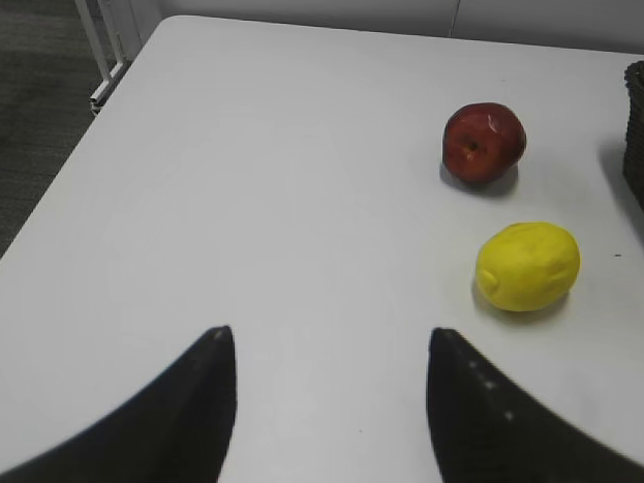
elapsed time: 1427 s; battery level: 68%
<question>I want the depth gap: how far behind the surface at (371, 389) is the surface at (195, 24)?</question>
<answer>10.7 inches</answer>
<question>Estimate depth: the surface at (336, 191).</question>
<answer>17.2 inches</answer>
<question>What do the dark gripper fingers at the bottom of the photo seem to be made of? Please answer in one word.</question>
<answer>Plastic</answer>
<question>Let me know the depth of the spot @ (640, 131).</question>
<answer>15.8 inches</answer>
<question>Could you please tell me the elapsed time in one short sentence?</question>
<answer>The elapsed time is 1427 s.</answer>
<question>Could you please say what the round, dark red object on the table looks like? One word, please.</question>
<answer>Apple</answer>
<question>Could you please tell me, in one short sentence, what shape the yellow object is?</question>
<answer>The yellow object is a rounded oval.</answer>
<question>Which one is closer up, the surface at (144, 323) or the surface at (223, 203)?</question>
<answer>The surface at (144, 323)</answer>
